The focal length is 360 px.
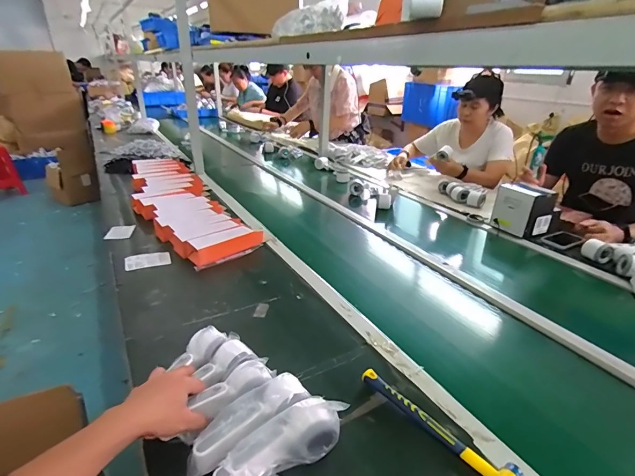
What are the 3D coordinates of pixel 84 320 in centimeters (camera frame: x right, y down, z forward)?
(-129.7, 46.1, 201.0)

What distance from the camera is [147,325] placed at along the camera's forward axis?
2.382ft

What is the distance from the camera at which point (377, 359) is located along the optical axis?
657 millimetres

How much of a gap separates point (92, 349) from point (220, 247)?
1.30 meters

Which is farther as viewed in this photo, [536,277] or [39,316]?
[39,316]

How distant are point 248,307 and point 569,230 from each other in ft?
3.58

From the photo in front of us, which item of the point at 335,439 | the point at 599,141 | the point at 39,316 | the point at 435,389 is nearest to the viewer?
the point at 335,439

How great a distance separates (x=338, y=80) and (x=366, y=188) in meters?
1.09

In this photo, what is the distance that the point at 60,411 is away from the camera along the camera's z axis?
0.74 metres

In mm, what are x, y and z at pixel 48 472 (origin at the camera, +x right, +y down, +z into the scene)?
(-271, 237, 364)

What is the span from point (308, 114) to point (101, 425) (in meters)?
2.45

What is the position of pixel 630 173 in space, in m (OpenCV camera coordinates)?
(1.083, -0.222, 1.249)

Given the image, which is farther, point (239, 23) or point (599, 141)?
point (239, 23)

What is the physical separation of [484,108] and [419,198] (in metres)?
0.54

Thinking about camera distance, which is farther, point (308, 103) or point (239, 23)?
point (308, 103)

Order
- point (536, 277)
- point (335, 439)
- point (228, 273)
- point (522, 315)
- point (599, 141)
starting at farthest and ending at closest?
1. point (536, 277)
2. point (599, 141)
3. point (228, 273)
4. point (522, 315)
5. point (335, 439)

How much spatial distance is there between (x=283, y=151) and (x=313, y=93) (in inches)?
24.16

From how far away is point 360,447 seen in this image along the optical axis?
507 mm

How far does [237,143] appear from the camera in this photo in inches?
110.30

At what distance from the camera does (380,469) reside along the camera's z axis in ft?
1.58

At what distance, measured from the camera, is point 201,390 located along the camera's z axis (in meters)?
0.53

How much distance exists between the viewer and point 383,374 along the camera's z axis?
61.8 cm

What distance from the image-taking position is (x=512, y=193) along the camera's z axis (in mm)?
1125
